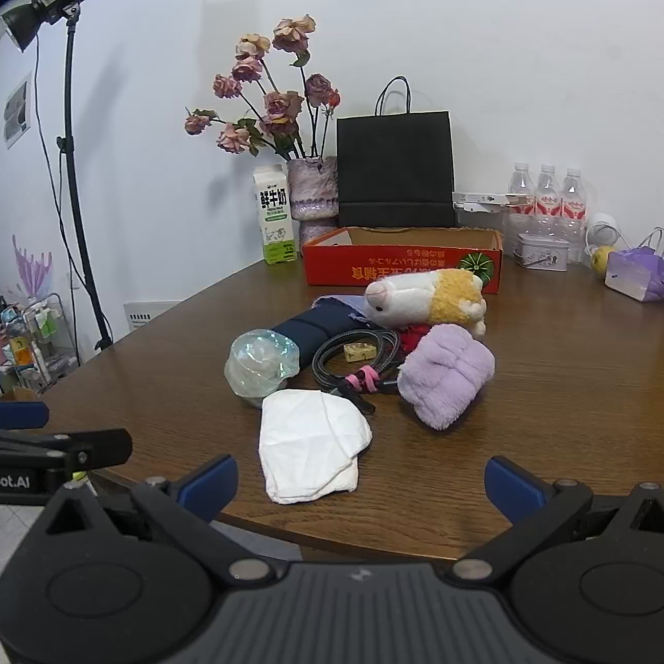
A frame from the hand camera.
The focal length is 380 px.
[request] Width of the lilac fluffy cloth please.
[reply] Around 5.6 centimeters.
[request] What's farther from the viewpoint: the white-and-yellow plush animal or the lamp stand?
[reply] The lamp stand.
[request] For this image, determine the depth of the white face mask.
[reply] Around 26.1 centimeters.
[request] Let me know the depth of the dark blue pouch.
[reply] Around 40.5 centimeters.
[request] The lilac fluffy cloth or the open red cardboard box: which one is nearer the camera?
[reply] The lilac fluffy cloth.
